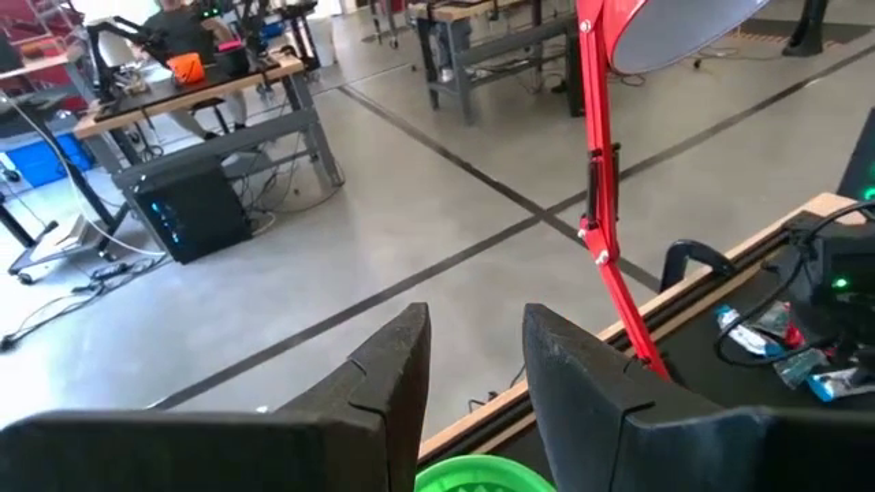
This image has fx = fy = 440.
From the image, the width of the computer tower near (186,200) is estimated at 1.6 ft.
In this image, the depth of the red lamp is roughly 0.9 ft.
